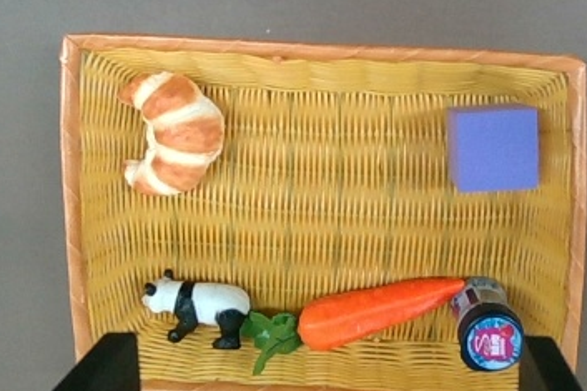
true width of the purple cube at (494, 148) - 6.7 cm
